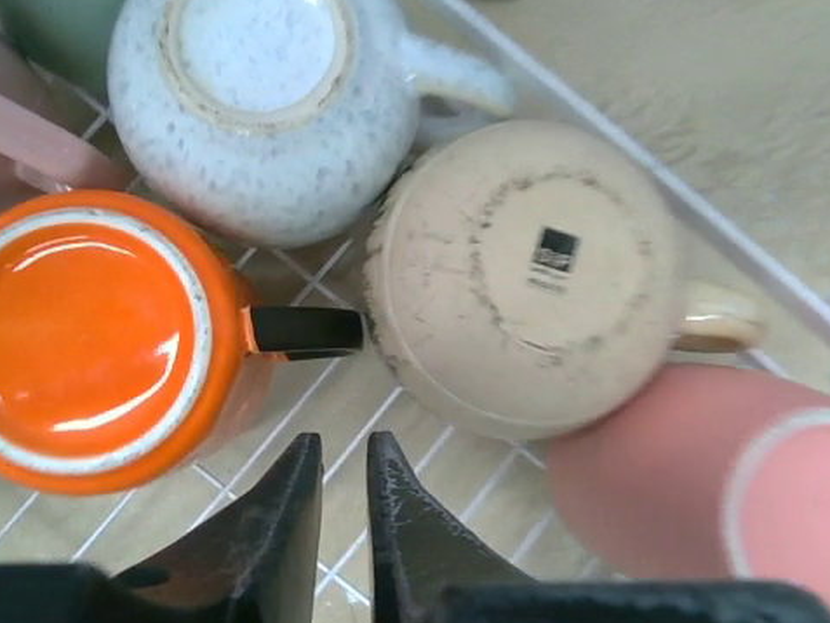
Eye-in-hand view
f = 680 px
Width across the beige mug seen at (531, 296), please. I need it in cm. Use a full sentence.

To grasp the beige mug seen at (531, 296), the gripper must open about 9.3 centimetres.

Between the pink mug seen at (728, 474) and the black handle seen at (301, 334), which is nearer the lens? Use a full sentence.

Of the black handle seen at (301, 334) and the pink mug seen at (728, 474), nearest the camera position is the pink mug.

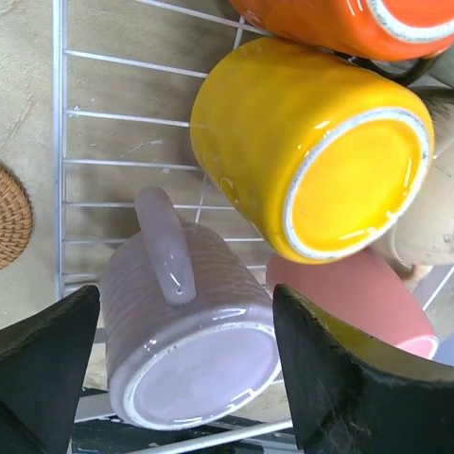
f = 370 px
Width across the yellow mug seen at (316, 146), please. I need it in cm. Use a full sentence.

To grasp the yellow mug seen at (316, 146), the gripper must open about 7.5 centimetres.

Between the orange mug seen at (389, 30) and the pink mug seen at (357, 288), which is nearer the lens? Use a full sentence.

Of the pink mug seen at (357, 288) and the orange mug seen at (389, 30), nearest the camera position is the orange mug.

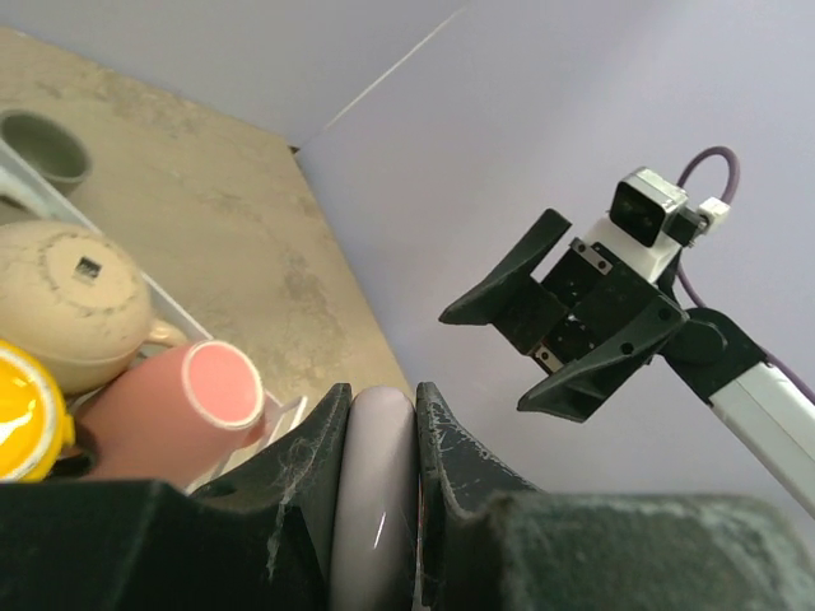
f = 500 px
Width across the pink mug seen at (185, 407), please. I need it in cm. Use a full sentence.

To grasp the pink mug seen at (185, 407), the gripper must open about 7.2 centimetres.

